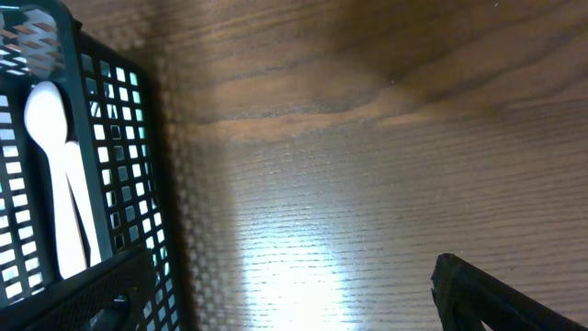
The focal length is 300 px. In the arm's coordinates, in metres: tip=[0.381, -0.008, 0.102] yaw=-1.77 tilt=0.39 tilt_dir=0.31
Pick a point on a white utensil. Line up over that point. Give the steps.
White utensil: at (46, 120)
Where the gripper would land: (325, 200)
Gap right in the picture ≈ -0.211 m
Gap up in the picture ≈ 0.055 m
Picture right, in the arm's axes = (cos(yaw), sin(yaw)) = (cos(-1.77), sin(-1.77)) = (-0.198, -0.980)
Picture up, in the arm's axes = (-sin(yaw), cos(yaw)) = (0.980, -0.198)
Move = gap right × picture right + gap up × picture up = -0.211 × (-0.198, -0.980) + 0.055 × (0.980, -0.198) = (0.096, 0.196) m
Target = tip + move = (0.381, -0.008) + (0.096, 0.196) = (0.477, 0.188) m
Length of the move = √(0.096² + 0.196²) = 0.218 m
Lined up before the move (within 0.02 m)? 0.218 ≥ 0.02, so no
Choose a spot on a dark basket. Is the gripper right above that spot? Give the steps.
Dark basket: at (50, 51)
Where the gripper would land: (325, 200)
Gap right in the picture ≈ -0.174 m
Gap up in the picture ≈ 0.098 m
Picture right, in the arm's axes = (cos(yaw), sin(yaw)) = (cos(-1.77), sin(-1.77)) = (-0.198, -0.980)
Picture up, in the arm's axes = (-sin(yaw), cos(yaw)) = (0.980, -0.198)
Move = gap right × picture right + gap up × picture up = -0.174 × (-0.198, -0.980) + 0.098 × (0.980, -0.198) = (0.130, 0.151) m
Target = tip + move = (0.381, -0.008) + (0.130, 0.151) = (0.511, 0.143) m
Length of the move = √(0.130² + 0.151²) = 0.199 m
Lined up (within 0.02 m)? 0.199 ≥ 0.02, so no
